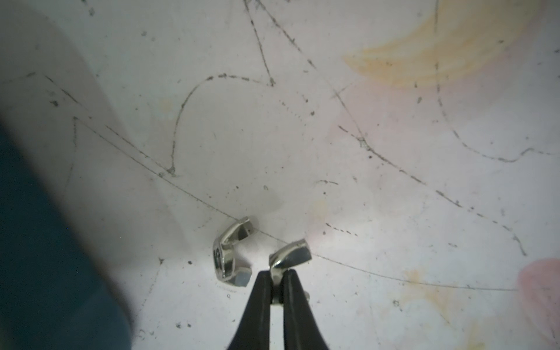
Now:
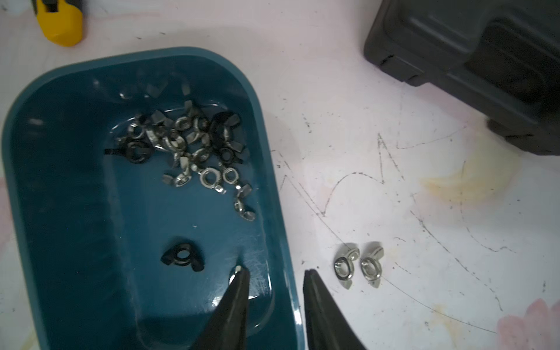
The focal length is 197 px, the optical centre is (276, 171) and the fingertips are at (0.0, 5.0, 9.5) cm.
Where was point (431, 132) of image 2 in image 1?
out of view
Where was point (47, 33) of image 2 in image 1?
out of view
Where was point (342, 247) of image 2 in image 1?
[223, 220]
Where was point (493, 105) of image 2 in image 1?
out of view
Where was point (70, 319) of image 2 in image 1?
out of view
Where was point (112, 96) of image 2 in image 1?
out of view
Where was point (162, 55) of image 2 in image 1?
out of view
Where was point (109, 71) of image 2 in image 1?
out of view
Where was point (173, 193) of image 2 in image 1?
out of view
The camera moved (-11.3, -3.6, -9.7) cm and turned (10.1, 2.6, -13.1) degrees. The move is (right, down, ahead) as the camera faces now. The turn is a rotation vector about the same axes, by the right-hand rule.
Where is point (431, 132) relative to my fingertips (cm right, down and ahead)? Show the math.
Match in image 1: out of view, so can't triangulate
Depth by eye: about 21.2 cm
Right of the camera: about 16.8 cm
Down from the camera: about -3.9 cm
From the fingertips = (right, down, depth) - fingertips = (16.8, -3.9, 21.2) - (0.0, 5.0, 9.5) = (16.8, -8.9, 11.7) cm
Between the fingers? no
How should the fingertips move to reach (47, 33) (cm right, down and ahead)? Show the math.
Match in image 1: out of view, so can't triangulate
Depth by eye: about 16.7 cm
Right of the camera: about -19.6 cm
Down from the camera: about -11.0 cm
From the fingertips = (right, down, depth) - fingertips = (-19.6, -11.0, 16.7) - (0.0, 5.0, 9.5) = (-19.6, -16.0, 7.2) cm
Between the fingers? no
